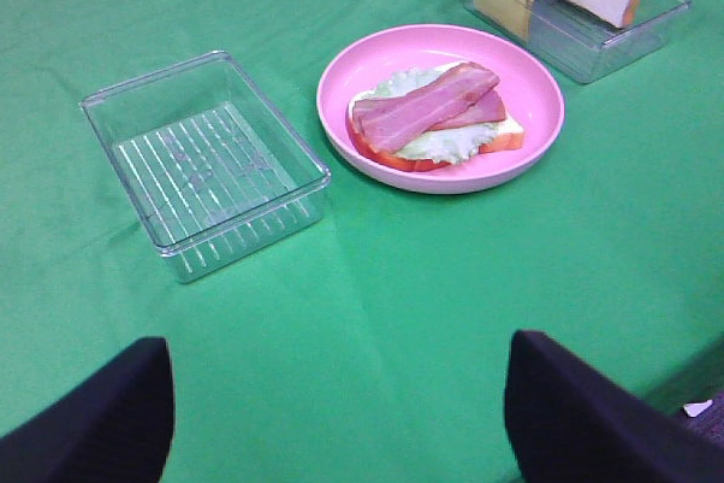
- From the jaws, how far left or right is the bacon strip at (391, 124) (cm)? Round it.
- 5 cm to the right
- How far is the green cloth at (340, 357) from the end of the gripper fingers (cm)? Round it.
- 28 cm
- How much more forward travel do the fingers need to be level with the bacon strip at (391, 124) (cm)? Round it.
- 39 cm
